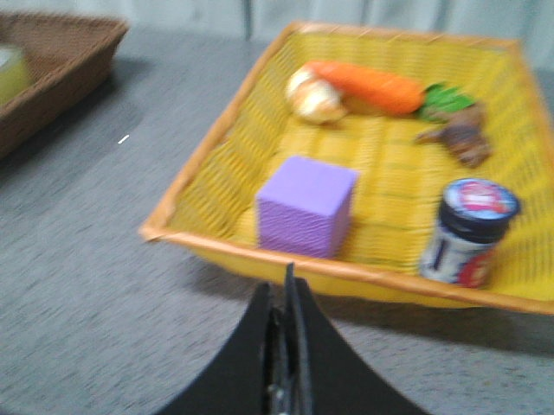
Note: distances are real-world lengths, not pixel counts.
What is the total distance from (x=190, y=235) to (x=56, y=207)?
20.5 cm

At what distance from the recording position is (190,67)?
66.4 cm

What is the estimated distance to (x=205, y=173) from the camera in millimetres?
361

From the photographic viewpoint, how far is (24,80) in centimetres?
53.5

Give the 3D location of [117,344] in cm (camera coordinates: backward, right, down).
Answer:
(-29.9, -10.9, 10.2)

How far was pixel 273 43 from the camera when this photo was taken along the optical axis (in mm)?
525

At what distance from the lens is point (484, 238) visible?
27.1 centimetres

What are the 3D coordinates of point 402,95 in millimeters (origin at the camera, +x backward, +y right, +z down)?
(-479, 144, -114)

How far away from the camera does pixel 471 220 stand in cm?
26.9

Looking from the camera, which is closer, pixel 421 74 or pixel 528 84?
pixel 528 84

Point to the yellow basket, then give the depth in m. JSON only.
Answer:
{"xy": [216, 173], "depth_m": 0.374}

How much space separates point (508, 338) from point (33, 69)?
672 millimetres

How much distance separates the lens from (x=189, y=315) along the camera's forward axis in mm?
317

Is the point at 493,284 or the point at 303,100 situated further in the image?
the point at 303,100

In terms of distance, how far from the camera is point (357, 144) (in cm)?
47.8

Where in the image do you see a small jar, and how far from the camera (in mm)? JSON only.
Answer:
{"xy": [469, 233], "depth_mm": 272}

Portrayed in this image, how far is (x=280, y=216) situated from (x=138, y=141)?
264 millimetres

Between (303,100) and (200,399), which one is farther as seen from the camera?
(303,100)

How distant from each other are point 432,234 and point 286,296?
226 millimetres
